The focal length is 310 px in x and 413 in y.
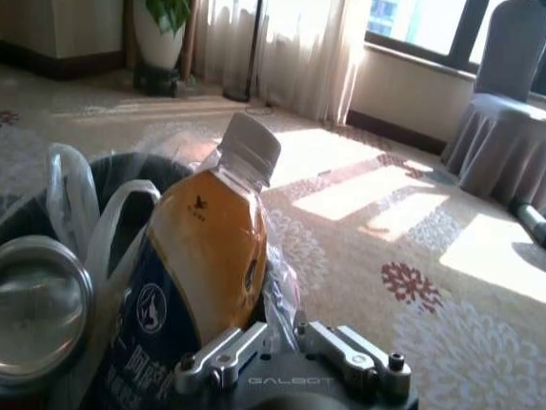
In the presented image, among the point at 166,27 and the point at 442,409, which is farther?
the point at 166,27

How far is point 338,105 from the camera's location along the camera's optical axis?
94.49 inches

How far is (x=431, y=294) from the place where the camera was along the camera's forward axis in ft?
3.43

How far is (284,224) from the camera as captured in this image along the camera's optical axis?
117.1 centimetres

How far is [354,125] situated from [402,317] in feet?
5.82

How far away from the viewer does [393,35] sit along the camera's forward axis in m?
2.44

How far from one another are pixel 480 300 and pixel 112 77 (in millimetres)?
2257

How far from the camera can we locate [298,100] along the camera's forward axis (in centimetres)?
243.1

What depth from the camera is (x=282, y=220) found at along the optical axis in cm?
118.3

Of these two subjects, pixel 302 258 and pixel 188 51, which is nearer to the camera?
pixel 302 258

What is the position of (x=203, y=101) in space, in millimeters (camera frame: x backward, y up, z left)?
(-2121, 529, 476)

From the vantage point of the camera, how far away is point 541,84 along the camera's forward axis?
2280mm

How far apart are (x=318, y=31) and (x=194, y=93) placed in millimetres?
957

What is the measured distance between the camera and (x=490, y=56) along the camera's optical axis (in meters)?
2.10

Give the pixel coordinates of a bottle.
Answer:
[207,258]

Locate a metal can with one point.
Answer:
(21, 313)

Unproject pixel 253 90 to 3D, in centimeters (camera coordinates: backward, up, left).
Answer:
(-248.3, 68.3, 15.4)

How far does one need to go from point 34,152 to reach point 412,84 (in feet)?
7.70

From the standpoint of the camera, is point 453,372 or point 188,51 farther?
point 188,51
